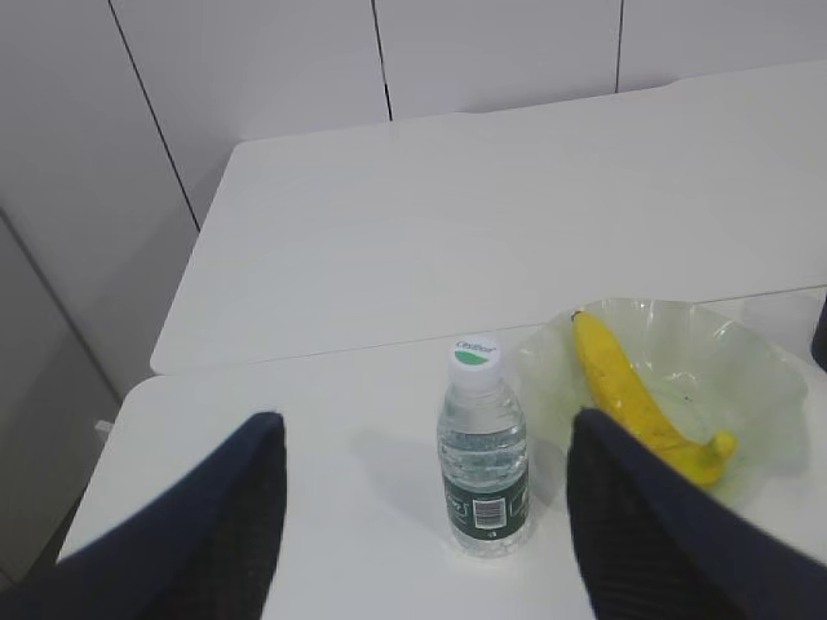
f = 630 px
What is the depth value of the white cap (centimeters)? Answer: ~35.5 centimeters
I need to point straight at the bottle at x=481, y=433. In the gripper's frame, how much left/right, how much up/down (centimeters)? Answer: right 3.7 centimeters, down 14.6 centimeters
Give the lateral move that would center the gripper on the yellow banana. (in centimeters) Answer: right 15.9 centimeters
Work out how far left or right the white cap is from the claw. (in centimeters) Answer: right 3.1 centimeters
